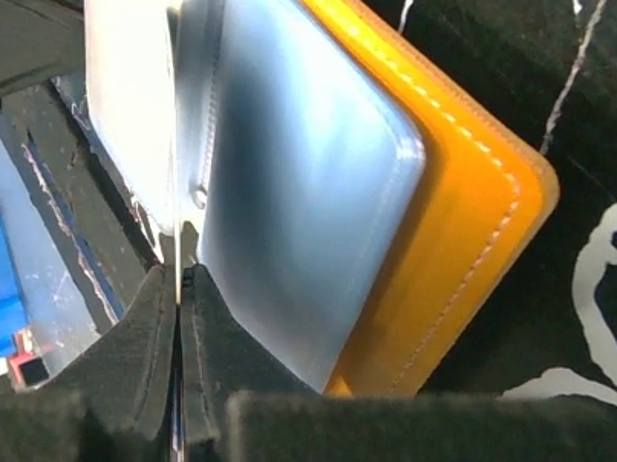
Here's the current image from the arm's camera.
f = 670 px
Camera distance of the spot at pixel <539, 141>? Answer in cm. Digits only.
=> 9.6
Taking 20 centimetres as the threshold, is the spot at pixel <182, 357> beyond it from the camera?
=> Nope
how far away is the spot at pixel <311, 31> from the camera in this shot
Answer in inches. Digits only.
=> 4.3
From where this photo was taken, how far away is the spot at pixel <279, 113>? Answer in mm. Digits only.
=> 124
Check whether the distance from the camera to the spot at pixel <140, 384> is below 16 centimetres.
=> Yep
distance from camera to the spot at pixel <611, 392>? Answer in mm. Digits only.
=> 103
